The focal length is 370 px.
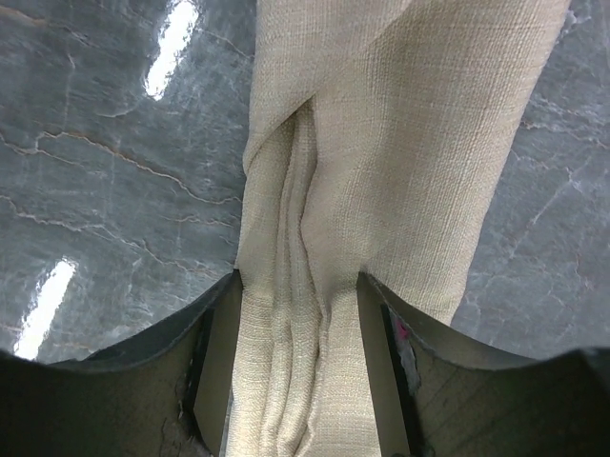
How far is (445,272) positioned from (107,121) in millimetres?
132

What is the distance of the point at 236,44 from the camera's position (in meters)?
0.120

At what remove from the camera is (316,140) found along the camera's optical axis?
0.128 metres

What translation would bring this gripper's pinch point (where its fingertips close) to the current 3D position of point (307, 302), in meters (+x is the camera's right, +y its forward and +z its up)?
(0.004, 0.001, -0.009)

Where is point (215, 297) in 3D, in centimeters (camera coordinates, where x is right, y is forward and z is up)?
(-2.7, 11.4, -2.1)

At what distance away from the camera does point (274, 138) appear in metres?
0.129

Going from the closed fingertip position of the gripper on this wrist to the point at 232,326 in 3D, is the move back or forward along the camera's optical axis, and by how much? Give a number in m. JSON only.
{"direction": "back", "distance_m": 0.021}

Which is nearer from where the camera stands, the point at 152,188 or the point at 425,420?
the point at 425,420

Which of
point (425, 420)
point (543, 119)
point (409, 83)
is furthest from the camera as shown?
point (543, 119)

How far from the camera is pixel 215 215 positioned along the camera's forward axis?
144 mm

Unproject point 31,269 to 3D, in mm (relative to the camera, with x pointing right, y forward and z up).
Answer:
(-109, 148, -16)

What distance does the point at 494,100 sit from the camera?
112 mm

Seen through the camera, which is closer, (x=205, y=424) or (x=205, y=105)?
(x=205, y=424)

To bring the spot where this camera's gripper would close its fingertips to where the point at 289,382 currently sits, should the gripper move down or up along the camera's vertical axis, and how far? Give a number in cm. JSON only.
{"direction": "down", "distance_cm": 4.7}

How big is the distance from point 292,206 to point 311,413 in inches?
3.82

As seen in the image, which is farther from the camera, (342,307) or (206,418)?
(342,307)

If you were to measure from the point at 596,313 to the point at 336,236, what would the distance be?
0.142 m

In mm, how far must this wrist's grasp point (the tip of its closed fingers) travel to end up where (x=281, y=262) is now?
11

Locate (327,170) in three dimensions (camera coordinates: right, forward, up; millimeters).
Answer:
(8, 131, 21)

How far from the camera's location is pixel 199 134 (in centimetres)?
13.1

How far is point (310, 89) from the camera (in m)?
0.117

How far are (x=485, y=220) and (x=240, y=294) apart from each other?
10.4cm

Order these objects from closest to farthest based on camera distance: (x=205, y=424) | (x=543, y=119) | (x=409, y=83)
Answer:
(x=205, y=424) → (x=409, y=83) → (x=543, y=119)

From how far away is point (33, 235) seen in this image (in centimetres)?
14.2

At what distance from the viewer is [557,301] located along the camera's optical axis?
17.4 cm

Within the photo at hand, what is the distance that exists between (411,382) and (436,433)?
0.012 meters

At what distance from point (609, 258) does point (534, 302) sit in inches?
1.46
